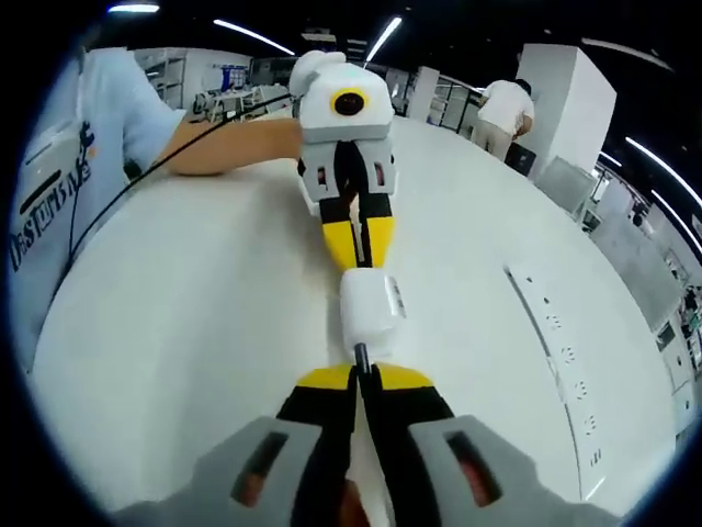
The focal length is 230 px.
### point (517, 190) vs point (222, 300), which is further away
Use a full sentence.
In terms of distance to the camera, between point (517, 190) and point (222, 300) the larger belongs to point (517, 190).

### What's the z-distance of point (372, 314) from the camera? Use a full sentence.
By my estimate, point (372, 314) is 127 mm from the camera.

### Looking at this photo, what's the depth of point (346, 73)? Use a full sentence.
The distance from the camera to point (346, 73) is 128 mm.

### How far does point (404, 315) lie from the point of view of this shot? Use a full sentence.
Seen from the camera, point (404, 315) lies at a depth of 131 mm.

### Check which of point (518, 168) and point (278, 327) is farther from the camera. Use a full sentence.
Of point (518, 168) and point (278, 327), the more remote from the camera is point (518, 168).

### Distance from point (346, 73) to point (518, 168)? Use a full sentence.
The distance of point (518, 168) from point (346, 73) is about 2782 mm.

